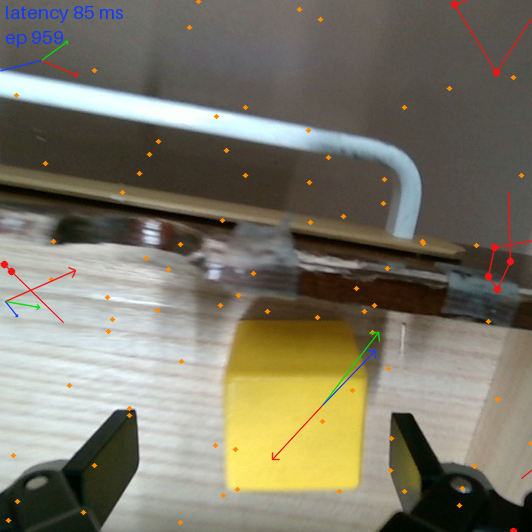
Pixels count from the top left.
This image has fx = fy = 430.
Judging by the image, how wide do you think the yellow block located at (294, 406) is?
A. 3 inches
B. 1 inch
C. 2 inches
C.
